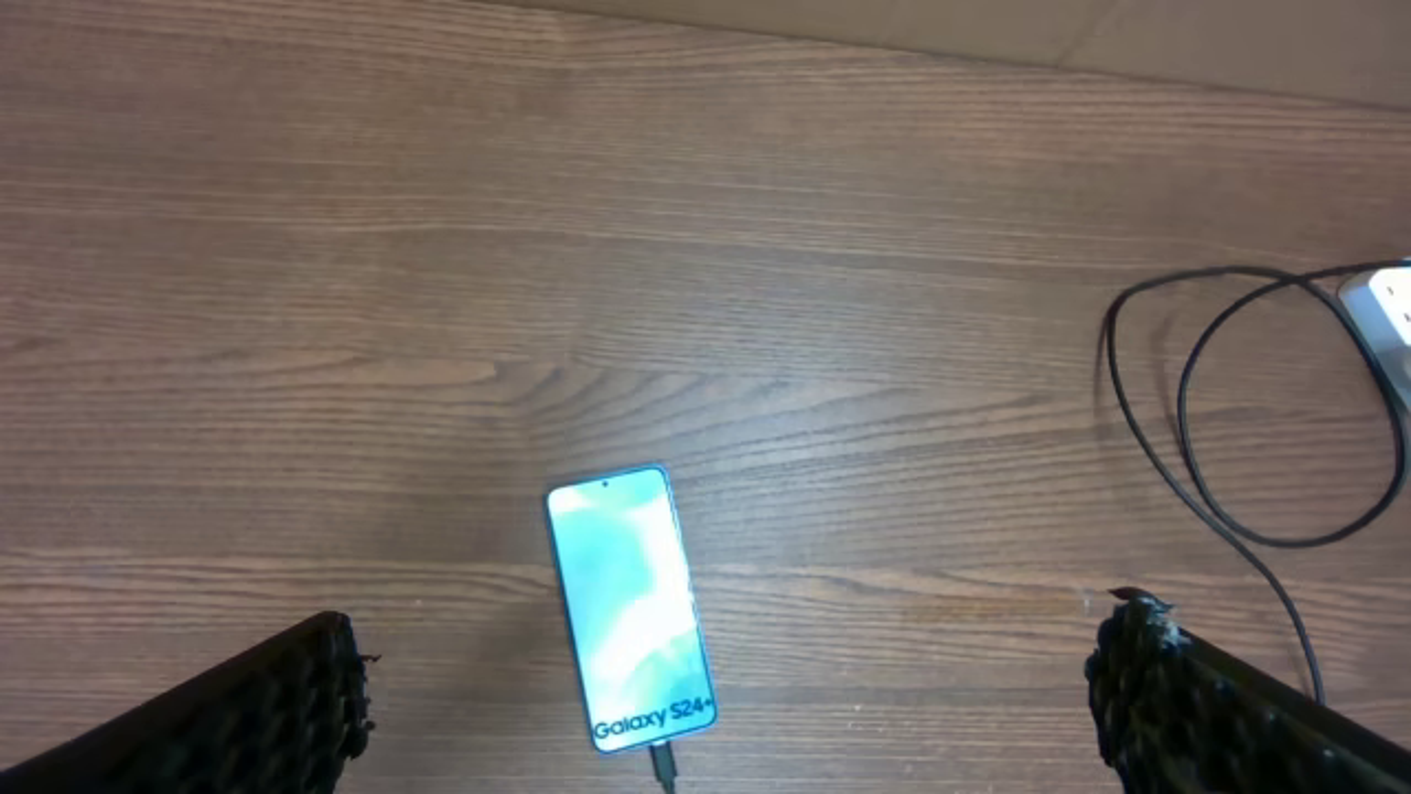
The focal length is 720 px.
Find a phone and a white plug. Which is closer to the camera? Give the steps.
Phone: at (614, 530), depth ≈ 43.3 cm
White plug: at (1374, 294), depth ≈ 51.6 cm
Comparison: 43.3 < 51.6
Answer: phone
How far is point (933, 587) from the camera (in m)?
0.462
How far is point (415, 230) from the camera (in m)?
0.459
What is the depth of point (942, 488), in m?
0.475
